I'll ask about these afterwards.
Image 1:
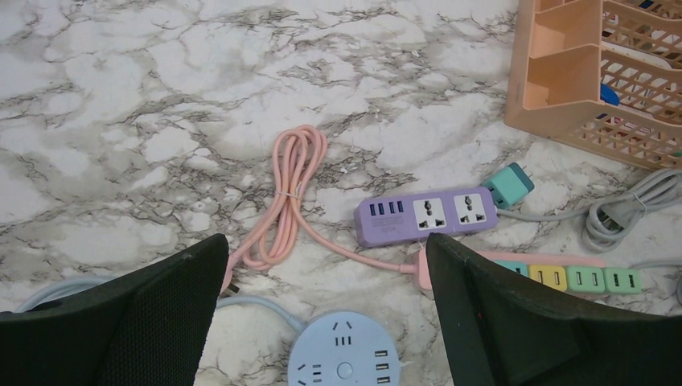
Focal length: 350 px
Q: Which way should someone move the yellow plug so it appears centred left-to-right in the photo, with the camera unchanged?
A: Left
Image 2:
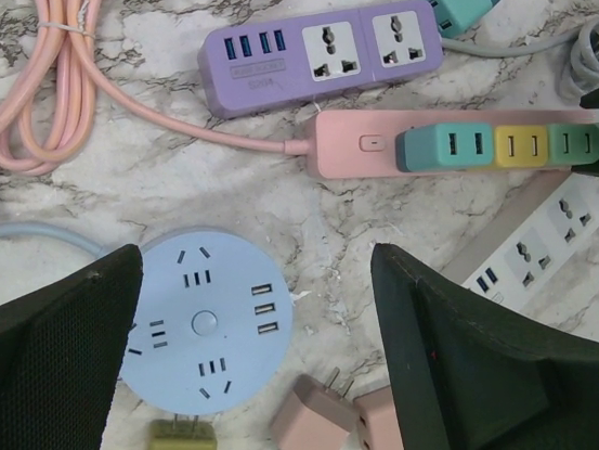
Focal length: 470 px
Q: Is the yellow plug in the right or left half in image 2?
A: Right
